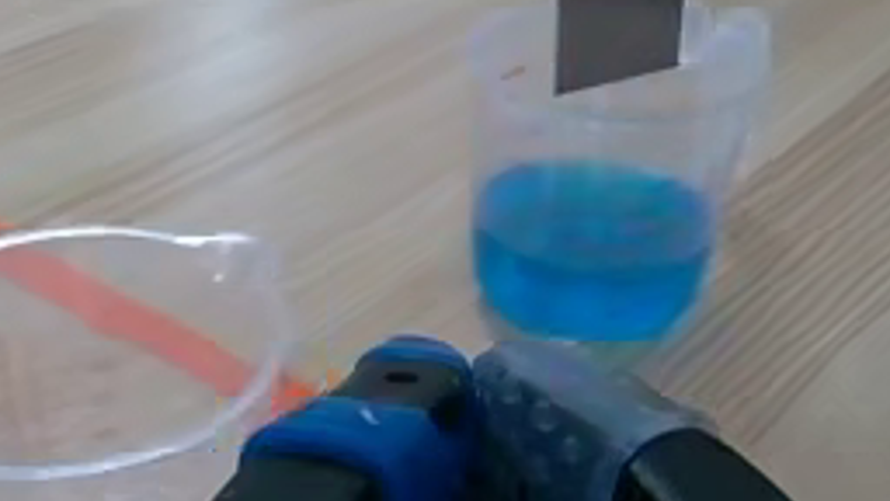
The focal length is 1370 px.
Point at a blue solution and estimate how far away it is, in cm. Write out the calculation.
Location: (592, 248)
Edge pixels: (474, 252), (710, 252)
Apparent size = 710 - 474 = 236 px
Physical size ≈ 7.4 cm
Depth = focal length * physical size / apparent size = 1370 * 7.4 / 236 = 43.0 cm
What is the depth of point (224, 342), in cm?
31.6
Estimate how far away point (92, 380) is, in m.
0.333
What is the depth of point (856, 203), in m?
0.528
